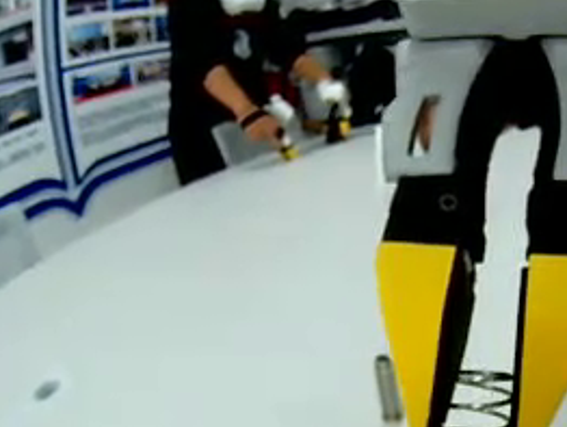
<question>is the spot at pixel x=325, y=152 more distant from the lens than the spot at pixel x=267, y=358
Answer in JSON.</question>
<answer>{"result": true}</answer>
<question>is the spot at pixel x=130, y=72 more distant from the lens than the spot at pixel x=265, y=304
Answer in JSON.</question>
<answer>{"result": true}</answer>
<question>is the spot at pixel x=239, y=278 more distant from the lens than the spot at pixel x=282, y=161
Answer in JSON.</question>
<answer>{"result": false}</answer>
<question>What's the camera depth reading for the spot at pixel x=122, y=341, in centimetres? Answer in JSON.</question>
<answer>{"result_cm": 54.3}</answer>
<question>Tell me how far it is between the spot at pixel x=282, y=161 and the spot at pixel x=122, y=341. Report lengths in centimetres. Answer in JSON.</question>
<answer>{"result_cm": 95.4}</answer>
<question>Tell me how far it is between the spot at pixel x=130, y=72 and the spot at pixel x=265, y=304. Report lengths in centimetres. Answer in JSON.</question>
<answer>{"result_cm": 223.5}</answer>
